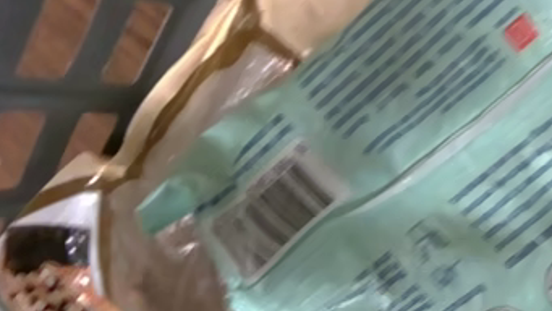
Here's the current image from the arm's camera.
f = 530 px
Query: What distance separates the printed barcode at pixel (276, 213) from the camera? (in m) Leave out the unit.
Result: 0.101
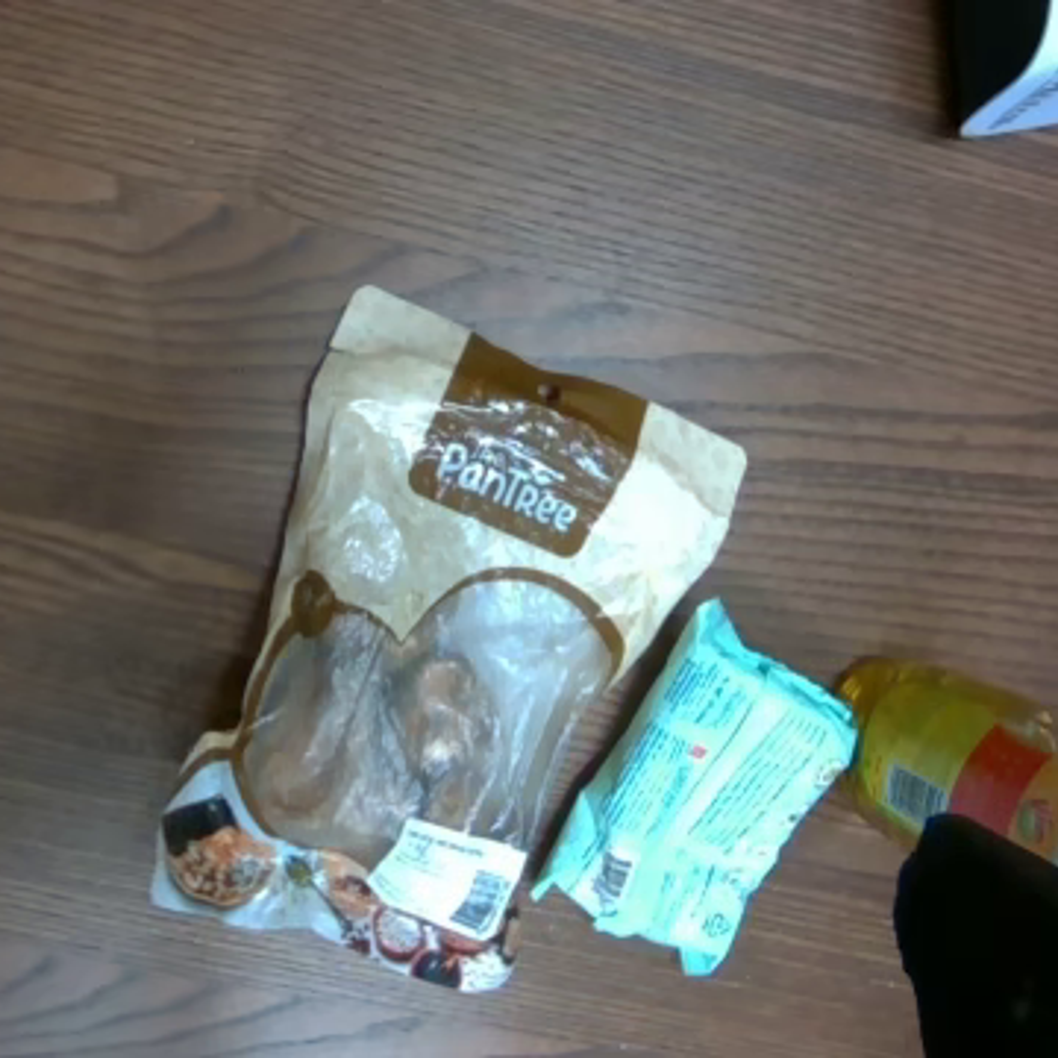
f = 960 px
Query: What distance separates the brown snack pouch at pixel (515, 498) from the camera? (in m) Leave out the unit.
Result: 0.332
